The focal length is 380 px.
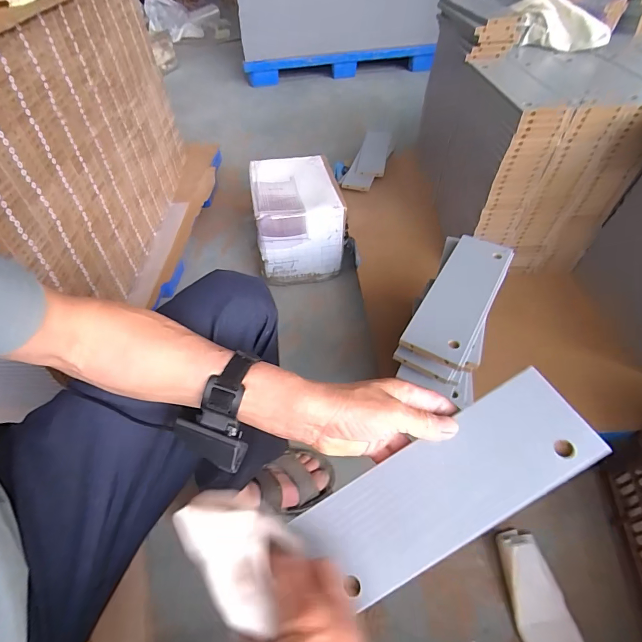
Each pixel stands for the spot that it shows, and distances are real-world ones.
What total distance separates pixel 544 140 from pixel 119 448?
0.778 meters

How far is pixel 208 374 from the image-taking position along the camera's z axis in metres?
0.339

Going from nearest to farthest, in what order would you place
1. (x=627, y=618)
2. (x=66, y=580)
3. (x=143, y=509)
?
(x=66, y=580), (x=143, y=509), (x=627, y=618)

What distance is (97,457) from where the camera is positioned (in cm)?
36.9

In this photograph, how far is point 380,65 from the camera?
195.0 cm

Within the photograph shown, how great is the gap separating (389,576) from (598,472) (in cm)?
62.9

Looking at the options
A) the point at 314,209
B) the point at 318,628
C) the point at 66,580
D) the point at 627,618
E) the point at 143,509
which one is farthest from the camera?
the point at 314,209

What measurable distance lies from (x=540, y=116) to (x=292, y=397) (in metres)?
0.624

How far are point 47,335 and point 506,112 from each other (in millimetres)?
990

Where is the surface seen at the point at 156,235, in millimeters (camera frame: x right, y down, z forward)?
(-468, -243, 995)

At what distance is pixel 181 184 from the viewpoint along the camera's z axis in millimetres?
1200

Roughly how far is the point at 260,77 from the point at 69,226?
1.826m

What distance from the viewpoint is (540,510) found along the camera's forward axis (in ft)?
2.384

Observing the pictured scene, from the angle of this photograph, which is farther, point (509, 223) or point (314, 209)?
point (314, 209)

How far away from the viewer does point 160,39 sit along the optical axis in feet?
6.598

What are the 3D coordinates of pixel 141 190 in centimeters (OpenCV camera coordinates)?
(-46.9, -33.9, 90.6)

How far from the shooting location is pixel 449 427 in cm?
35.6

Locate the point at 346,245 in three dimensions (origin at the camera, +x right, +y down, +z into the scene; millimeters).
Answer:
(60, -213, 1035)

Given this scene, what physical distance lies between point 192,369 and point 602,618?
28.69 inches

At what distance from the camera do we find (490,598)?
66.2 cm

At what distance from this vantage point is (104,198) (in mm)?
749

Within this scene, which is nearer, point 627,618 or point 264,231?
point 627,618
